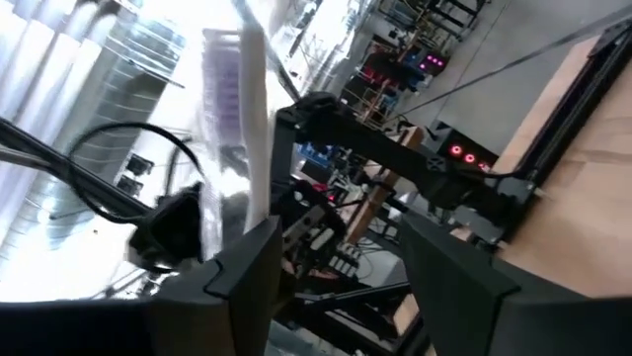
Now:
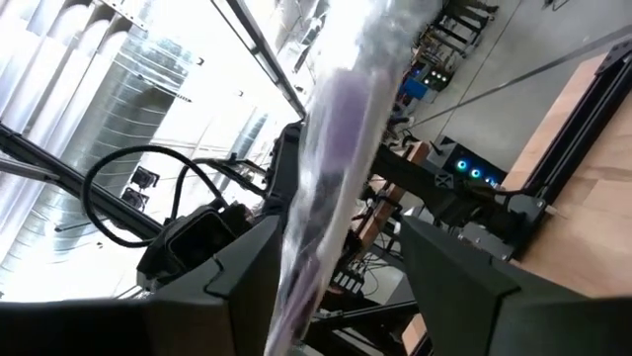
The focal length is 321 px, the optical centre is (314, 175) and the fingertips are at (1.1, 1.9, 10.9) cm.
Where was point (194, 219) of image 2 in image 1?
[175, 202]
